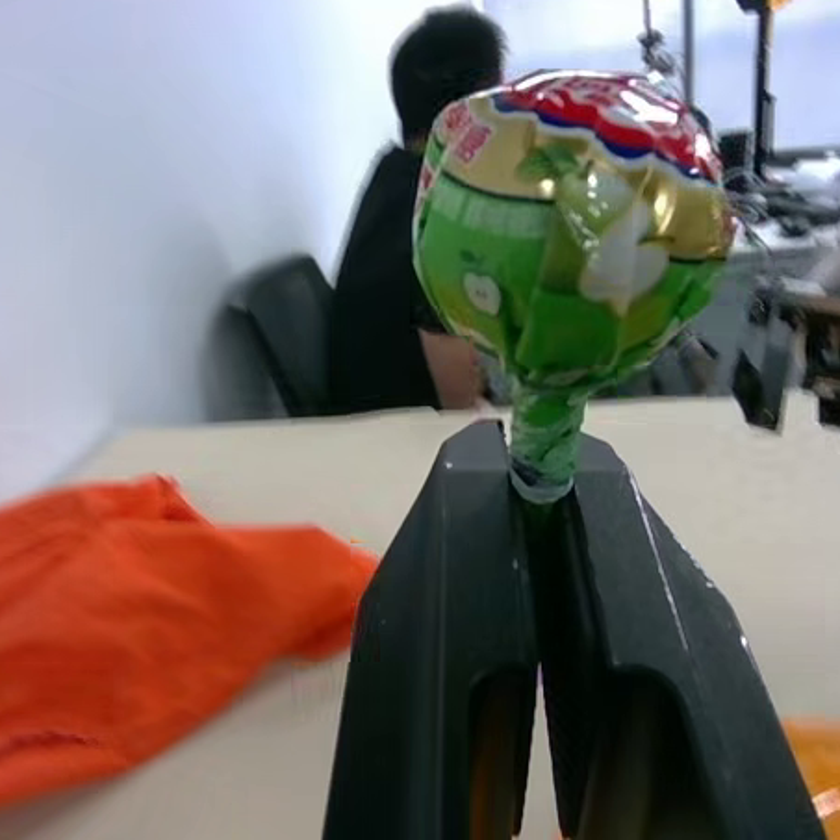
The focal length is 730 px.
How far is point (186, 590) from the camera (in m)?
0.510
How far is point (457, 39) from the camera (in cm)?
98.8
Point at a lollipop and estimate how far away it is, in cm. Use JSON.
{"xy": [573, 227], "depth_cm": 6.5}
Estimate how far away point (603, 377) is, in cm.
7.0
